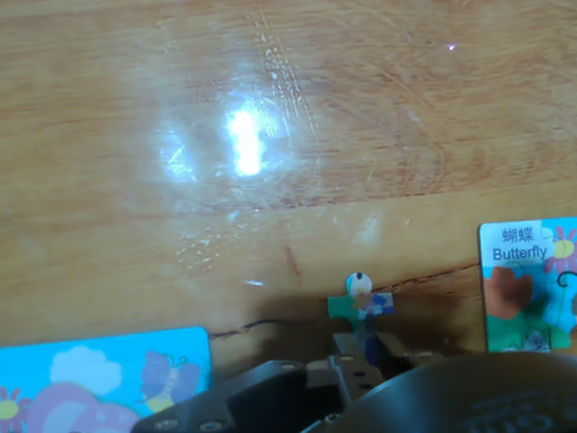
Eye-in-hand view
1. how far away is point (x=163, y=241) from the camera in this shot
Around 264 mm.
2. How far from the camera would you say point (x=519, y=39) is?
Around 274 mm.
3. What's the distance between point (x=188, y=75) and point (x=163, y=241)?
Around 79 mm.
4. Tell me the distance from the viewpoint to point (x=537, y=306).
Around 270 mm.
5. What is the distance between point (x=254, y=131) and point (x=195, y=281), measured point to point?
Around 76 mm.
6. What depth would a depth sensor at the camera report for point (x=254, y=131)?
Around 267 mm.
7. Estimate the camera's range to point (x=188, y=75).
Around 266 mm.
